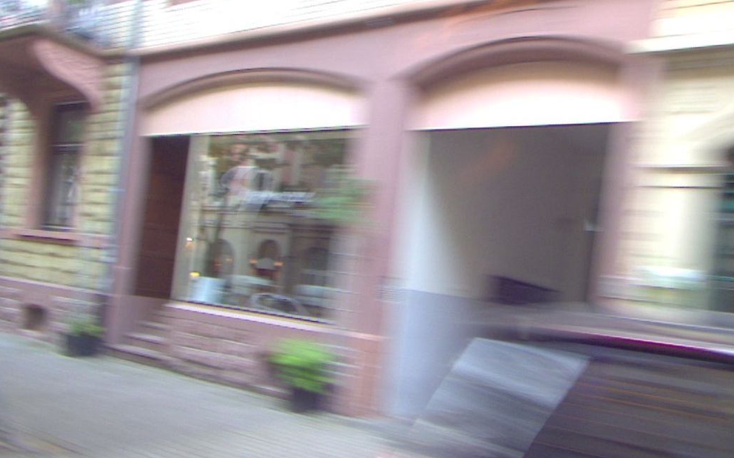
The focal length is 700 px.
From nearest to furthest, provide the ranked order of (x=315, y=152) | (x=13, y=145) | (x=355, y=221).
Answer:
(x=355, y=221), (x=13, y=145), (x=315, y=152)

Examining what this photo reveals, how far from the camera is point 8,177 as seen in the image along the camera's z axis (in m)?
13.4

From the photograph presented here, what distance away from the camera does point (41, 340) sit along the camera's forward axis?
39.4 ft

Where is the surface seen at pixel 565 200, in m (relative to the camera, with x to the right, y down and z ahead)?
(3.43, -0.48, 11.85)

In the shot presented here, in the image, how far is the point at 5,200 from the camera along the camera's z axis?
13.4 m

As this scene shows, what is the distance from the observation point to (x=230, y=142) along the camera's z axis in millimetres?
10616

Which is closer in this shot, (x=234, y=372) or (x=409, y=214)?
(x=409, y=214)

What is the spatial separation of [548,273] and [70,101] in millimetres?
8494

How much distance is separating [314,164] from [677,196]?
9.96 metres

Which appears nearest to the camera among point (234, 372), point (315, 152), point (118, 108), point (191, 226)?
point (234, 372)

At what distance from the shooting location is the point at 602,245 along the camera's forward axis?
1400 centimetres

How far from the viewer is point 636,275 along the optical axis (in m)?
6.06

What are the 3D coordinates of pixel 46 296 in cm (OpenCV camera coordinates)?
(-518, 111, 1203)

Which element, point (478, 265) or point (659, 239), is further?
point (478, 265)

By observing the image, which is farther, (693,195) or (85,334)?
(85,334)

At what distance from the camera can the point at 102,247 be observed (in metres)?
11.3

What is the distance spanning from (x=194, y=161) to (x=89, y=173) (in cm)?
159

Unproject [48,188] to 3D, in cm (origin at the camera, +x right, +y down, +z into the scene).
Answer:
(-548, -61, 1306)

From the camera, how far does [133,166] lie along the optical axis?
1127 centimetres

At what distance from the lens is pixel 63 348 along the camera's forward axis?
1144 centimetres

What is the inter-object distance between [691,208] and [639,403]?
4.67m

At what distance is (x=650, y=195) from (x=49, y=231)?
34.5 feet

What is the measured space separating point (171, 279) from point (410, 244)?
4963 mm
